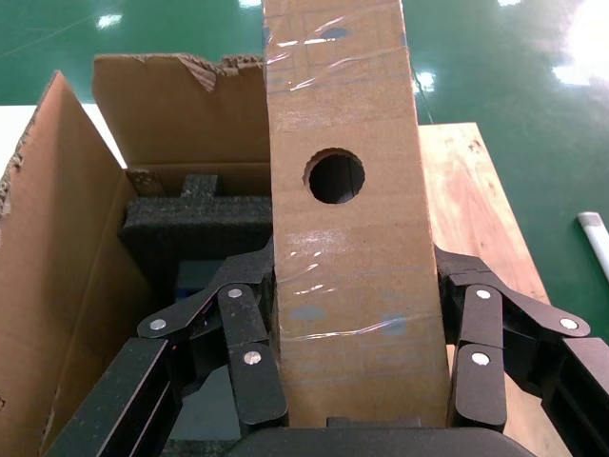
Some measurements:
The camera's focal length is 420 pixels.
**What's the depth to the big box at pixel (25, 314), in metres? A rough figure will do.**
0.34 m.

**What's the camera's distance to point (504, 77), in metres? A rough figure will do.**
1.70 m.

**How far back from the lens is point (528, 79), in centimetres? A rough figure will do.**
170 cm.

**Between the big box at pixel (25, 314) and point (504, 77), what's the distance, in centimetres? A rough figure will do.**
187 cm.

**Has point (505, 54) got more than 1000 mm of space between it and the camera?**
Yes.

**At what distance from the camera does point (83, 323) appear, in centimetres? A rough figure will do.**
42 cm.

